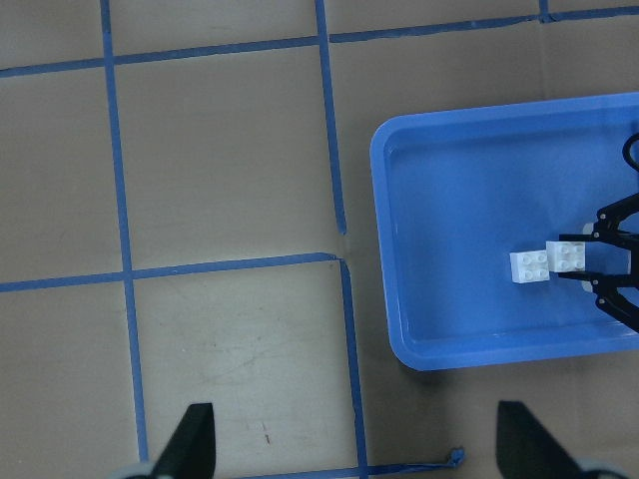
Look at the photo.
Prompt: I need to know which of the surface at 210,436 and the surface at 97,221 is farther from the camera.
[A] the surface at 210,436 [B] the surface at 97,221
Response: [B]

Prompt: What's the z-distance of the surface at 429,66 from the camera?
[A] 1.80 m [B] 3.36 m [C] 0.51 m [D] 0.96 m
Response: [C]

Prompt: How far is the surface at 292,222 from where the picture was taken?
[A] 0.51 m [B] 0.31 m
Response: [A]

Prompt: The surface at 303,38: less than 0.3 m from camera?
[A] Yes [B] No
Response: [B]

